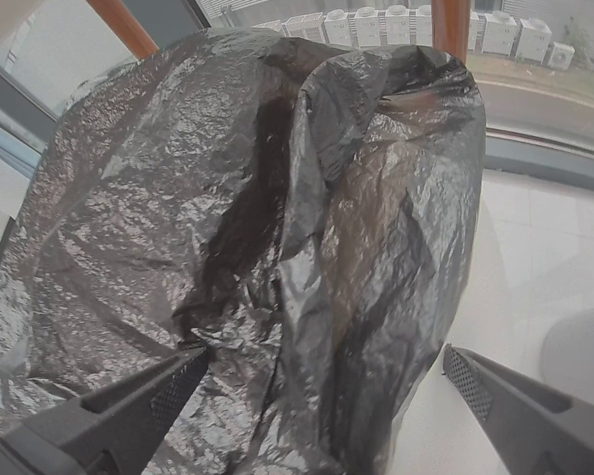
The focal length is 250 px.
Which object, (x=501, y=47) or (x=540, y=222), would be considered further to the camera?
(x=540, y=222)

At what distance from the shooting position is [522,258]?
430 mm

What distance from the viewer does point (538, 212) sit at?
0.445m

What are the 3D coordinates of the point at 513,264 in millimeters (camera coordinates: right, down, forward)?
(472, 63, 434)

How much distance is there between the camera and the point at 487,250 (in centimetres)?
46.6

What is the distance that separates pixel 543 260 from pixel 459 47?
0.552 meters

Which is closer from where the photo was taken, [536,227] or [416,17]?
[416,17]

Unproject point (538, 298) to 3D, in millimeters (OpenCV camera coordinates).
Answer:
(510, 134, 388)

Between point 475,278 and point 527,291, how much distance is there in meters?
0.125

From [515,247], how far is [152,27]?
35.27 inches

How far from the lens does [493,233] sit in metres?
0.474

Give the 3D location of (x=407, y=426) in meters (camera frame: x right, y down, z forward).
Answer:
(0.211, 0.377, 0.397)

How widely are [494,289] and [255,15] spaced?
0.794 m

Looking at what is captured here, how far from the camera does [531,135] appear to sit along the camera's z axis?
1.487 ft

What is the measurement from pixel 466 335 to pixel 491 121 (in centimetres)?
52.2

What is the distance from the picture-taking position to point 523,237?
44.3 cm

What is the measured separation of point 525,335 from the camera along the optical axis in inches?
14.75

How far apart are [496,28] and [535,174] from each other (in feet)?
1.196

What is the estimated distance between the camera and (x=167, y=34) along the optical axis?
0.399 meters

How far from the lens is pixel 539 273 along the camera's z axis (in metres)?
0.404
